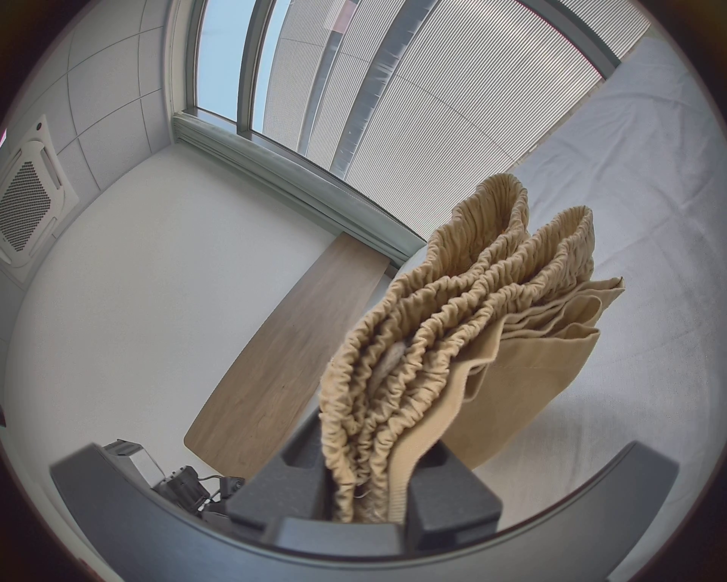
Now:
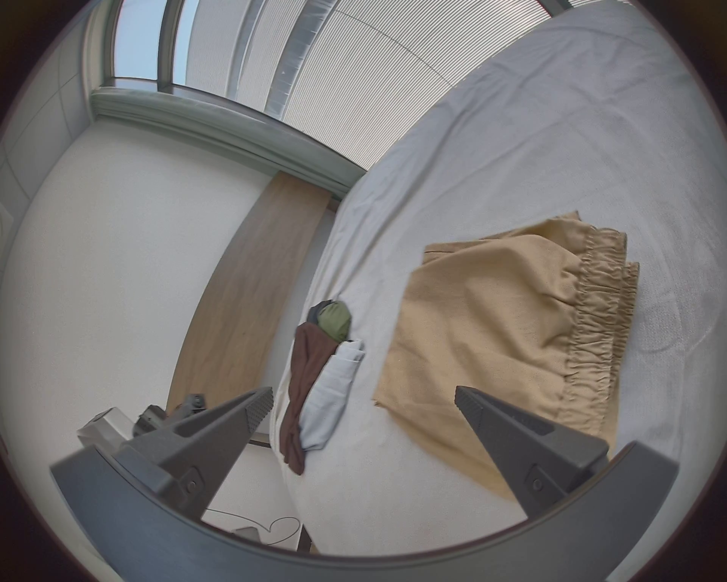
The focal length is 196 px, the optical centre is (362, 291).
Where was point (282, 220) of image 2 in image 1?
[340, 281]
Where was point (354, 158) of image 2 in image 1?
[416, 228]
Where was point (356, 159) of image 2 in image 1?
[418, 229]
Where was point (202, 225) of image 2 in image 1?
[263, 271]
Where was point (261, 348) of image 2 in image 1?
[297, 405]
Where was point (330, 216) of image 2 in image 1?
[387, 281]
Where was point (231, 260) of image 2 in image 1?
[285, 311]
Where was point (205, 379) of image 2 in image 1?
[233, 420]
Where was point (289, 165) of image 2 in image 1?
[353, 228]
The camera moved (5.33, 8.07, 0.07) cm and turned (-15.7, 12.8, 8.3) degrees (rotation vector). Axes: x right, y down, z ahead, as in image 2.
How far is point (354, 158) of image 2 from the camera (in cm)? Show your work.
Match in image 1: (416, 228)
Lens distortion: too large to triangulate
Estimated depth ~ 104.6 cm
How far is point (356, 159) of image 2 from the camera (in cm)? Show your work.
Match in image 1: (418, 229)
Lens distortion: too large to triangulate
Estimated depth ~ 105.1 cm
